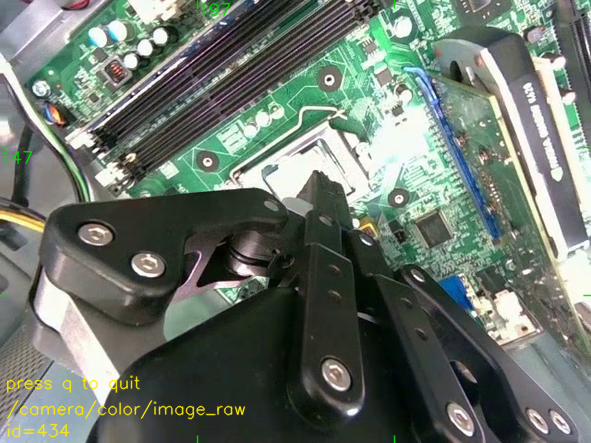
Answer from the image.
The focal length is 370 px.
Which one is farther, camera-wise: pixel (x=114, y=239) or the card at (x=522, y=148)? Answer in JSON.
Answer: {"value": "card at (x=522, y=148)"}
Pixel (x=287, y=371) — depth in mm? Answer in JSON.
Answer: {"value_mm": 66}
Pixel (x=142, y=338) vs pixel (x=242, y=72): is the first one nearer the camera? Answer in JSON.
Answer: {"value": true}
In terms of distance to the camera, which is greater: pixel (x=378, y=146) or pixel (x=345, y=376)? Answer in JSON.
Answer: {"value": "pixel (x=378, y=146)"}
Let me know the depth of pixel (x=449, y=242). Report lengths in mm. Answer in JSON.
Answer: {"value_mm": 218}
